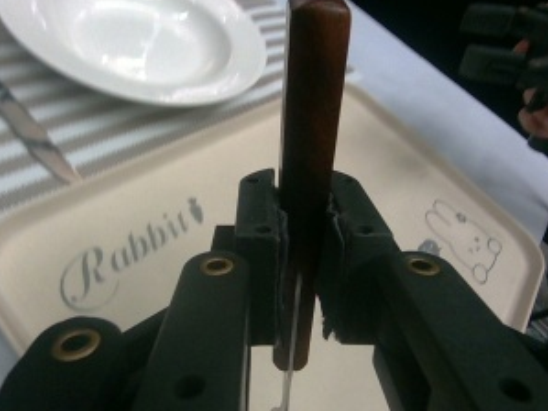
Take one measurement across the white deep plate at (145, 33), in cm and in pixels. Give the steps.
Real span ≈ 20.1 cm
Edges: (15, 38), (261, 38)
Span in pixels = 261 − 15 = 246 px
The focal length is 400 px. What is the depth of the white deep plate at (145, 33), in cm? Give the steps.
Distance from the camera = focal length × real span ÷ span in pixels = 400 × 20.1 ÷ 246 = 32.7 cm
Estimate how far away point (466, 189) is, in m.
0.400
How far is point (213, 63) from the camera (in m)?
0.357
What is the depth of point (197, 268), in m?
0.071
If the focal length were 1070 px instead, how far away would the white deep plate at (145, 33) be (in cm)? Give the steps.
Distance from the camera = focal length × real span ÷ span in pixels = 1070 × 20.1 ÷ 246 = 87.4 cm
